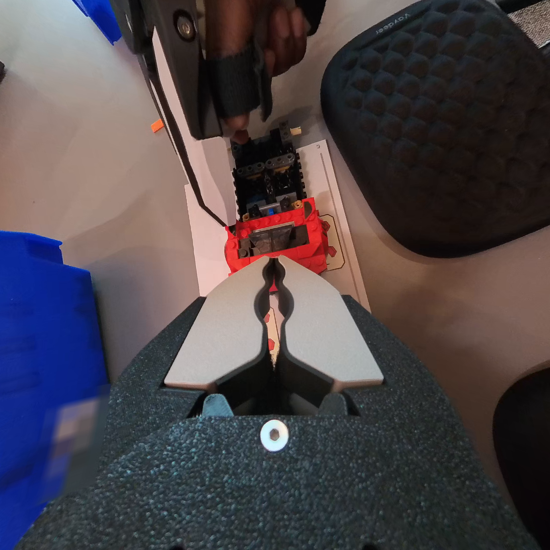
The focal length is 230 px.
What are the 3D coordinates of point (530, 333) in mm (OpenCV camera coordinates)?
(154, 35, 139)

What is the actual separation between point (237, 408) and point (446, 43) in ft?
0.950

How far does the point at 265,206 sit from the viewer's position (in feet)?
0.565

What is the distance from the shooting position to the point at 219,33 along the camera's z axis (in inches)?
3.96

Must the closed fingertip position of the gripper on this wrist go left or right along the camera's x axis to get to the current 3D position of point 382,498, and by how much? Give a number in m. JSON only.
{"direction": "right", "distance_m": 0.019}

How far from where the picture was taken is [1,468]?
0.395ft

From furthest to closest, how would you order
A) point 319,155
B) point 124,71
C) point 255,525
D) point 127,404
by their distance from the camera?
point 124,71, point 319,155, point 127,404, point 255,525

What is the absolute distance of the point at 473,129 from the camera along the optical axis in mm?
146

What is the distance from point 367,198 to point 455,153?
0.186ft

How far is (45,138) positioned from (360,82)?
13.62 inches

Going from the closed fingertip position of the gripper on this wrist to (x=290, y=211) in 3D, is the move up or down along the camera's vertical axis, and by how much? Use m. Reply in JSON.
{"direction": "up", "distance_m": 0.035}

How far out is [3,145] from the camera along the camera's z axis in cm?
28.5

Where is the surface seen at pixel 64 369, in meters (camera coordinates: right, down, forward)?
(-0.151, 0.068, 0.165)

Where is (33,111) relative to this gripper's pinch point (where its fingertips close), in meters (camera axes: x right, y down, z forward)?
(-0.294, -0.192, 0.138)

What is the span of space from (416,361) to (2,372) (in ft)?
0.695

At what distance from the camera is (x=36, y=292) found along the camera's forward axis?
0.542 ft

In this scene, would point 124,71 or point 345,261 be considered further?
point 124,71

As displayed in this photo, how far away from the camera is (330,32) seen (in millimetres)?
203

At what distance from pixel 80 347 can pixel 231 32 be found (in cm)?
22.8

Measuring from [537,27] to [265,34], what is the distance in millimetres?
186

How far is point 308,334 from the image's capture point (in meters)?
0.078

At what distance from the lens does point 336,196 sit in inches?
7.07

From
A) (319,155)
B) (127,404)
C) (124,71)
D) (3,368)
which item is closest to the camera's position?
(127,404)

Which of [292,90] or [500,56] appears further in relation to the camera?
[292,90]

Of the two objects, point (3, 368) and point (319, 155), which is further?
point (319, 155)

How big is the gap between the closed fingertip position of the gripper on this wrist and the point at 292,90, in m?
0.165

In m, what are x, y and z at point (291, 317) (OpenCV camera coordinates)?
(0.006, 0.016, 0.085)
